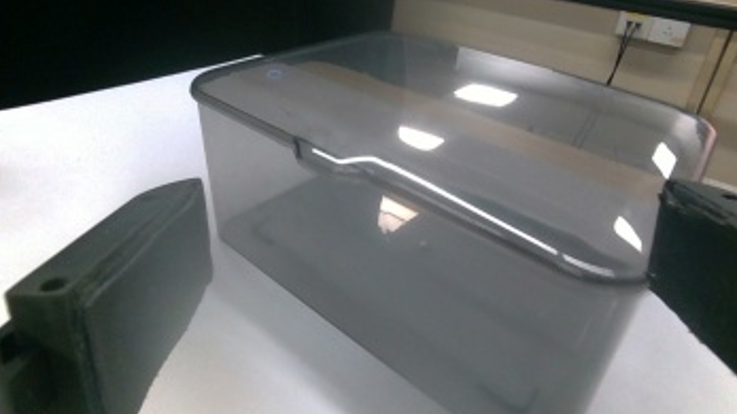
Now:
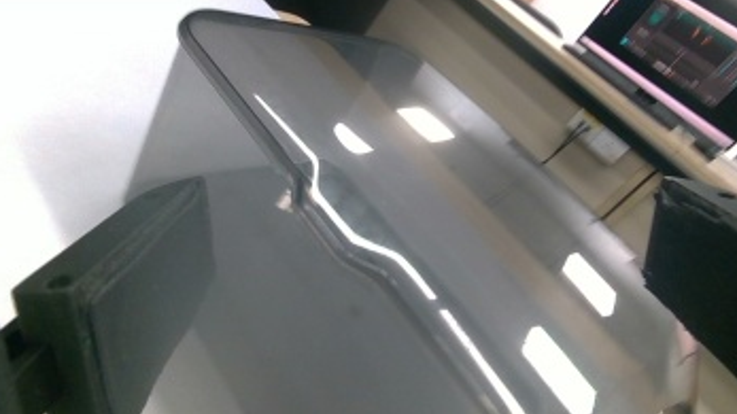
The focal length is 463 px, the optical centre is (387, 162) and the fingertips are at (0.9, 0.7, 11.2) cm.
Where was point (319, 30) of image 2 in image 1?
[308, 49]
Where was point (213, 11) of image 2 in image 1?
[210, 71]
